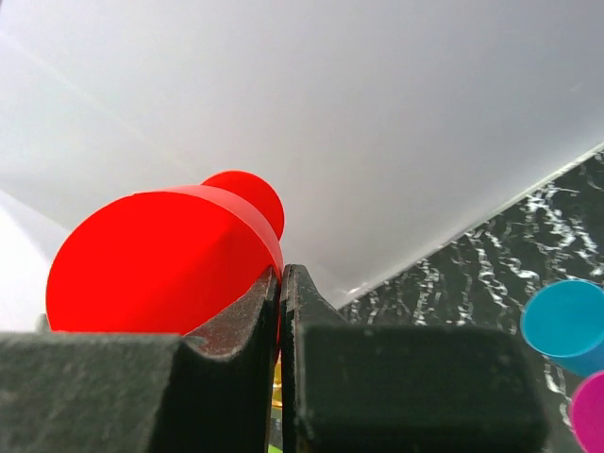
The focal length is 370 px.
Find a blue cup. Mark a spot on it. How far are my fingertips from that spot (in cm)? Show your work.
Where the fingertips would meet: pixel (282, 272), depth ≈ 14.9 cm
Blue cup: pixel (562, 318), depth ≈ 40.4 cm
Forward = object depth - fingertip depth = 40.4 - 14.9 = 25.5 cm
Right of the fingertips ≈ 29.5 cm
Down from the fingertips ≈ 8.1 cm
Straight-line distance = √(forward² + right² + down²) = √(25.5² + 29.5² + 8.1²) = 39.8 cm
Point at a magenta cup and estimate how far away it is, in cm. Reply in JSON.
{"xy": [588, 398], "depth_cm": 32.1}
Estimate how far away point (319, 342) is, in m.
0.034
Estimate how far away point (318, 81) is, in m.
0.684
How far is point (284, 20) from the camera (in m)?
0.627
